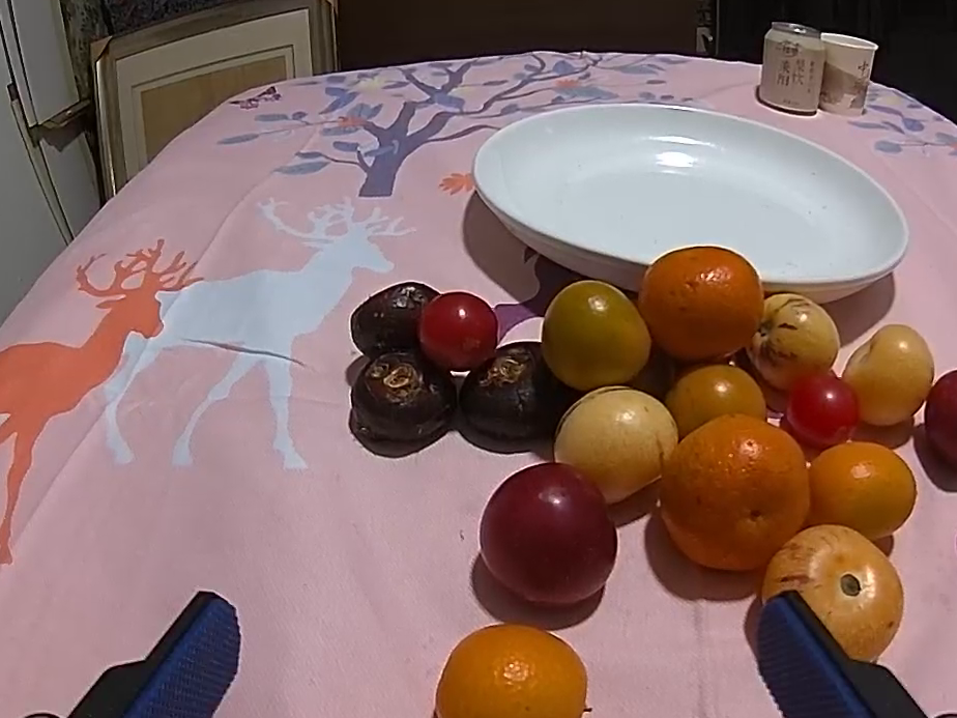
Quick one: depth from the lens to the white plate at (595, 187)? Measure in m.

0.385 m

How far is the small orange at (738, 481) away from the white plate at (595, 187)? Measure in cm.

27.3 cm

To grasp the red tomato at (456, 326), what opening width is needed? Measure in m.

0.029 m

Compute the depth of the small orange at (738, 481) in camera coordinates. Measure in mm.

169 mm

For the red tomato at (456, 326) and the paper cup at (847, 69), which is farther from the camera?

the paper cup

